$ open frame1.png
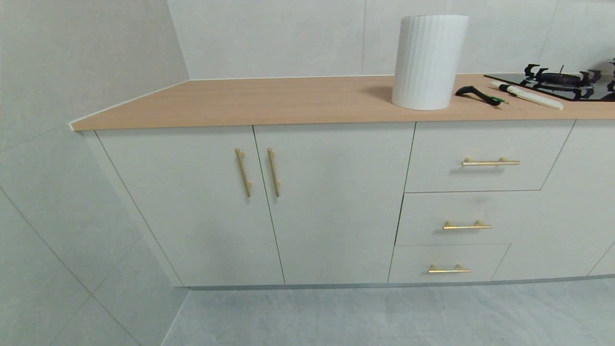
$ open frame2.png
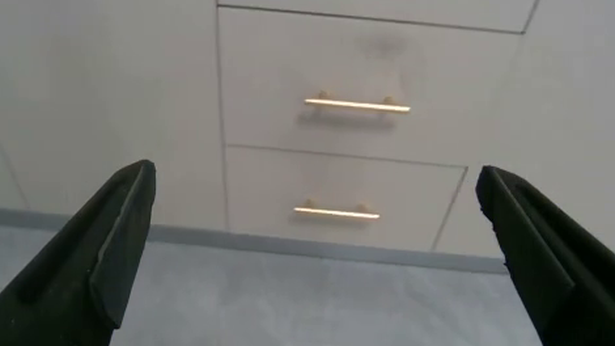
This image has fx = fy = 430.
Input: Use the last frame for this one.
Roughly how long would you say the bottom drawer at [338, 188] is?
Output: 37.3 cm
